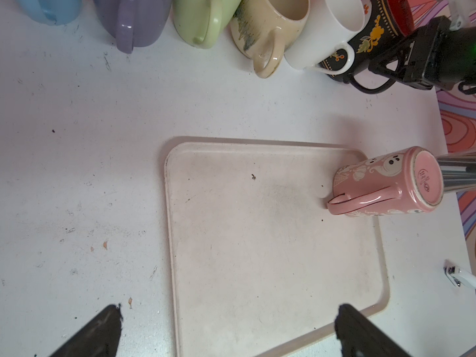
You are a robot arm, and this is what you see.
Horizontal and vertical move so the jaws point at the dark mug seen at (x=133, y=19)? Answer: Left 9 cm / up 13 cm
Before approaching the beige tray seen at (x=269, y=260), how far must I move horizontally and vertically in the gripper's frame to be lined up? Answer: Right 6 cm / down 13 cm
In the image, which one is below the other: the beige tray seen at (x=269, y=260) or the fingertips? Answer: The fingertips
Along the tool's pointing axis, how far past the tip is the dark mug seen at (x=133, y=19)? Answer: 20 cm
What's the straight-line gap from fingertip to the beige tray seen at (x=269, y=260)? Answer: 23 cm
